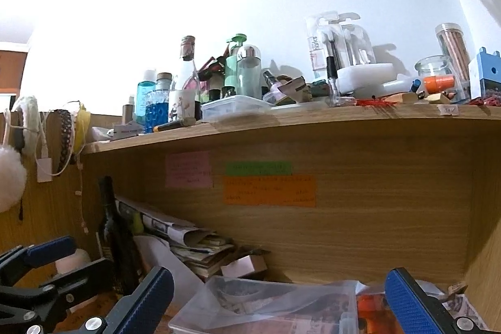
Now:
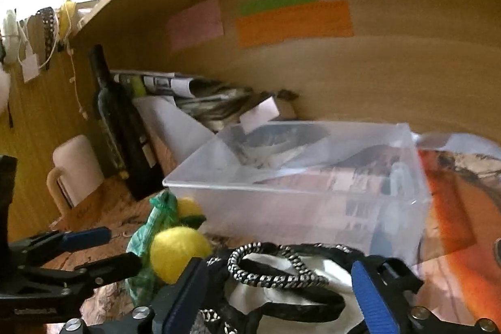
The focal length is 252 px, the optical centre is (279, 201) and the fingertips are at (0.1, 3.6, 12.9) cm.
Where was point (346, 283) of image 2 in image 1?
out of view
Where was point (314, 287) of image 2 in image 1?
out of view
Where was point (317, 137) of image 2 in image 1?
[282, 293]
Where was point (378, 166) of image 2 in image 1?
[332, 310]
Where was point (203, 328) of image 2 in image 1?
out of view
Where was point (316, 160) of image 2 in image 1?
[282, 308]
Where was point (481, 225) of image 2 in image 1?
out of view
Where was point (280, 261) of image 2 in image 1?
out of view
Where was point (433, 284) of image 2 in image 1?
out of view
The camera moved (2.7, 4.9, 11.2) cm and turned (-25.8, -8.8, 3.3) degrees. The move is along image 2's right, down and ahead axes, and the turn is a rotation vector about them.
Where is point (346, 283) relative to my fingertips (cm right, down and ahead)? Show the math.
Match in image 1: out of view, so can't triangulate
Estimated depth ~ 15.8 cm
Right of the camera ~ 4.5 cm
Down from the camera ~ 5.5 cm
Offset = (right, down, depth) - fingertips = (4.5, 5.5, 15.8) - (0.1, 3.6, 12.9) = (4.4, 1.9, 2.9) cm
If I closed now, would that point be between the fingertips? no
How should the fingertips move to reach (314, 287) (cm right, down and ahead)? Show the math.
Match in image 1: out of view, so can't triangulate
Estimated depth ~ 15.1 cm
Right of the camera ~ 2.2 cm
Down from the camera ~ 5.4 cm
Offset = (right, down, depth) - fingertips = (2.2, 5.4, 15.1) - (0.1, 3.6, 12.9) = (2.1, 1.8, 2.2) cm
If I closed now, would that point be between the fingertips? no
